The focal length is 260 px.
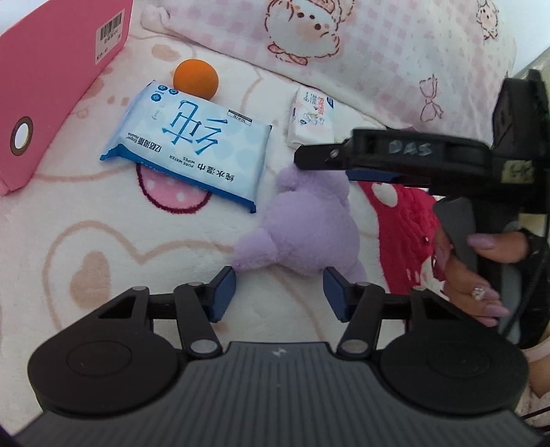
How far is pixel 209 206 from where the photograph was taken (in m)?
0.177

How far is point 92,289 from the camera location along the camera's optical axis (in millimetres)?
118

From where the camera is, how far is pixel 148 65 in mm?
204

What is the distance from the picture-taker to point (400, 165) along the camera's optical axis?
119mm

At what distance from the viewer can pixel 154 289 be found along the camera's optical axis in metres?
0.135

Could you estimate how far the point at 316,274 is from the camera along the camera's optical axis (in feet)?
0.557

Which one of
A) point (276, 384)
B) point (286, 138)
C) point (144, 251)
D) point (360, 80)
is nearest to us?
point (276, 384)

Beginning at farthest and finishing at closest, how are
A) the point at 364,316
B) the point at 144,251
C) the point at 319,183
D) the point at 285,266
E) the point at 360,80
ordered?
1. the point at 360,80
2. the point at 319,183
3. the point at 285,266
4. the point at 144,251
5. the point at 364,316

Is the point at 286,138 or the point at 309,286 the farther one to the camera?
the point at 286,138

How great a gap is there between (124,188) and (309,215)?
0.424 ft

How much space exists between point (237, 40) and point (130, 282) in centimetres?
26.8

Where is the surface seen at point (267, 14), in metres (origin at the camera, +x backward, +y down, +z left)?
(-0.229, -0.225, 0.011)

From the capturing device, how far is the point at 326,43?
0.259 metres

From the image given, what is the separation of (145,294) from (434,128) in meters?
0.424

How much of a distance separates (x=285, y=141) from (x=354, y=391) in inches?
8.73

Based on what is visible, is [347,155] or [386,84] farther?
[386,84]

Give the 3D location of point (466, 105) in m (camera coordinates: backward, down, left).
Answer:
(-0.325, -0.184, -0.325)

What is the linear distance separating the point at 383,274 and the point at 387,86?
251mm

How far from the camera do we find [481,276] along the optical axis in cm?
13.1

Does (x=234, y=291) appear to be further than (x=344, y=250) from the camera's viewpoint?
No

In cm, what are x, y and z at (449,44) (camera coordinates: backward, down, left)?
(-26.9, -26.4, -26.9)

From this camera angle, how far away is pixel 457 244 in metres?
0.145

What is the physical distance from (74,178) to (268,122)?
0.180 meters
